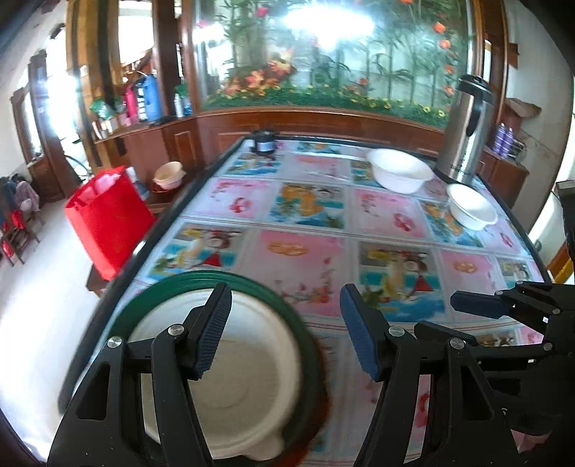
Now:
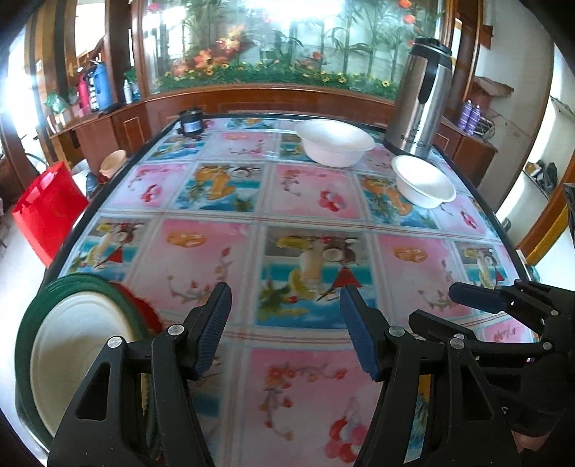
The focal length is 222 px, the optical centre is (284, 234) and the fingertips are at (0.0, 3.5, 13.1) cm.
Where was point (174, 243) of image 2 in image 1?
[277, 252]
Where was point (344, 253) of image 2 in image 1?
[418, 264]
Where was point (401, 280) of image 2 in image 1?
[461, 287]
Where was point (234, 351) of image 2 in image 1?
[344, 342]
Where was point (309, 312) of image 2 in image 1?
[398, 309]
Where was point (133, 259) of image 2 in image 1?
[234, 264]
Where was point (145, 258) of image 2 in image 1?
[247, 263]
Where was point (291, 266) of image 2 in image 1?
[381, 273]
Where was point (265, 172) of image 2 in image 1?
[345, 195]
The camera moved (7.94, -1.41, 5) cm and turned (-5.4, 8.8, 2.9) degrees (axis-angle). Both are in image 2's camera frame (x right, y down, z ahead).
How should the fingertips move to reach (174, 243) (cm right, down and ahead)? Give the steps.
Same point in image 1: (277, 252)
Lens distortion: too large to triangulate
Depth by eye: about 24.9 cm
Right of the camera: about -13.5 cm
Down from the camera: about 1.1 cm
Offset = (right, down, depth) - fingertips = (-13.5, 1.1, 24.9) - (0.0, 3.5, 13.1) = (-13.5, -2.4, 11.8) cm
Would the fingertips close on that exact spot? no
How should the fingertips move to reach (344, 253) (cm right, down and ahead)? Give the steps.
Same point in image 1: (418, 264)
Lens distortion: too large to triangulate
Depth by eye: about 25.4 cm
Right of the camera: about 7.0 cm
Down from the camera: about 2.1 cm
Offset = (right, down, depth) - fingertips = (7.0, 2.1, 25.4) - (0.0, 3.5, 13.1) = (7.0, -1.4, 12.3) cm
Would the fingertips close on that exact spot? no
